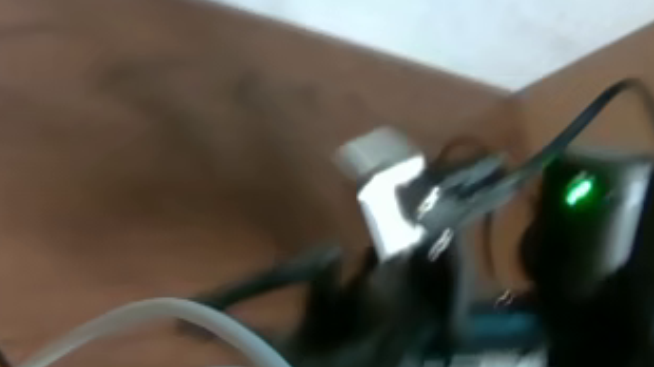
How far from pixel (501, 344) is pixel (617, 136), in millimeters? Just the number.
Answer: 734
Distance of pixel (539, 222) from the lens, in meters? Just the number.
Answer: 0.307
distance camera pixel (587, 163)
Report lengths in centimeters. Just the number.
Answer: 28.7
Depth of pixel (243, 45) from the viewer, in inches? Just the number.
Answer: 25.6
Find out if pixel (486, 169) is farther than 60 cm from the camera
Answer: No.
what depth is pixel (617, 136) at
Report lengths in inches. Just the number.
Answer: 36.7
